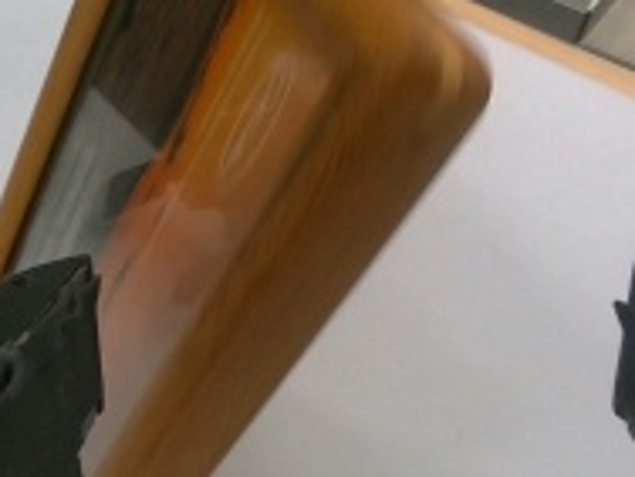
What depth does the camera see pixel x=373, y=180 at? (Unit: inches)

4.8 in

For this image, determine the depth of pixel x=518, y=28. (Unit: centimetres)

46.2 cm

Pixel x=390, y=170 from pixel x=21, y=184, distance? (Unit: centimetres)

15.5 cm

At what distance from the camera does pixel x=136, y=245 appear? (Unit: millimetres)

179 mm

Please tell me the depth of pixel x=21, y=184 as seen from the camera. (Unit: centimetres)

23.4 cm

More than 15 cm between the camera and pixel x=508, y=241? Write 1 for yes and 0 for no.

1

